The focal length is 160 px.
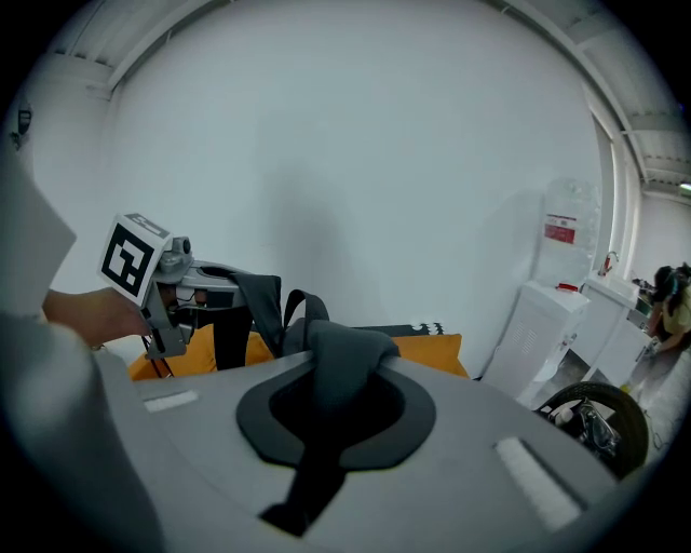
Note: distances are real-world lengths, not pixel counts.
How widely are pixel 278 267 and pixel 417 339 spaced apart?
0.606m

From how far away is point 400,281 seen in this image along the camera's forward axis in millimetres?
619

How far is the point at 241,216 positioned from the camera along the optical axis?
563 mm

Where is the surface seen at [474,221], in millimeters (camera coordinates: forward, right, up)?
(522, 502, 200)

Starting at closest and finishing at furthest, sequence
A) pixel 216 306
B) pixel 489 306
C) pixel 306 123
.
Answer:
pixel 216 306 < pixel 306 123 < pixel 489 306

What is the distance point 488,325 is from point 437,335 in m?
0.405

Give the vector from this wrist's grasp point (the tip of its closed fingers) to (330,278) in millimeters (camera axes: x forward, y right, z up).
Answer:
(523, -49, 35)

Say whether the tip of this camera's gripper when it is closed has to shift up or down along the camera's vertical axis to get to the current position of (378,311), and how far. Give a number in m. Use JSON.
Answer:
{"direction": "down", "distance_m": 0.108}

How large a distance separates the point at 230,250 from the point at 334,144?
58.4cm

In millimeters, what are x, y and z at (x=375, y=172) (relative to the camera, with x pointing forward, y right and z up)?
(496, 101, 342)

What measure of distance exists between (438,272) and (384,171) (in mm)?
431

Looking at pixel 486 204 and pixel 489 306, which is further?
pixel 489 306

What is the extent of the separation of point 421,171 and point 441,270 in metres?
0.380

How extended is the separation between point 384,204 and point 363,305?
1.299 feet

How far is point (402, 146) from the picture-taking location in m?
0.459

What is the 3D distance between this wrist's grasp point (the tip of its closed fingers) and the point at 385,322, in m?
0.626

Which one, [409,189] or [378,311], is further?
[378,311]

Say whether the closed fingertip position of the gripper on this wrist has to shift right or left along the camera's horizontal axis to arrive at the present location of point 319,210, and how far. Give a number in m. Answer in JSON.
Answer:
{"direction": "left", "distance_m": 0.086}

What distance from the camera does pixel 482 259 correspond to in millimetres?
566

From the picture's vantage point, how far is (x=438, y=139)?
0.437 m

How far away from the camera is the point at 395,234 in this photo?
562mm

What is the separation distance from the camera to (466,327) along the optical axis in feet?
2.218

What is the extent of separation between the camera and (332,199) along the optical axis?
0.533 metres

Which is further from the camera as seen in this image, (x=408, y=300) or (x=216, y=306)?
(x=408, y=300)

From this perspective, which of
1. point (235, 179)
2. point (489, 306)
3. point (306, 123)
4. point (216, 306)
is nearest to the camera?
point (216, 306)

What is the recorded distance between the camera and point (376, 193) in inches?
20.47

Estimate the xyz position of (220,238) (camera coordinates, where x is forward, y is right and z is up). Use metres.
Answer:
(0.595, -0.536, 0.152)
